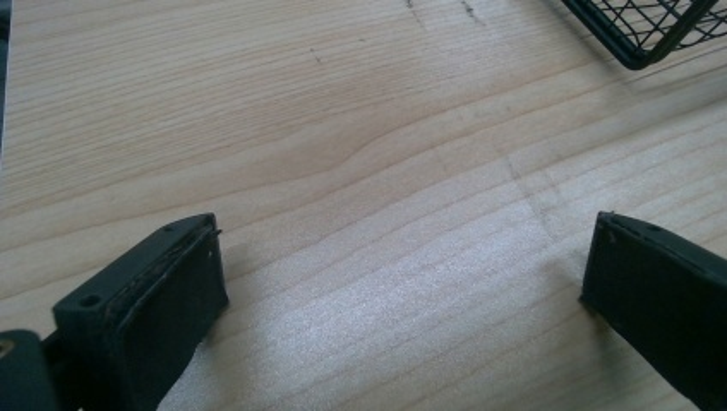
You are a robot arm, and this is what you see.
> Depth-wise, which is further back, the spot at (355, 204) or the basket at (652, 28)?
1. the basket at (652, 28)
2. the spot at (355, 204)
1.
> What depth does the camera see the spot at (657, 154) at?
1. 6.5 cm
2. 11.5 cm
2.
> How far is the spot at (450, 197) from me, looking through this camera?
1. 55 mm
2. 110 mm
2.
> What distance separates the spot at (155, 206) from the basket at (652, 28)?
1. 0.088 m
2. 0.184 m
2.
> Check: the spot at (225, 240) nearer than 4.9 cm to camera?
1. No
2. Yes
1.
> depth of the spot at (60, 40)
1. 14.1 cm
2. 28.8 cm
1.
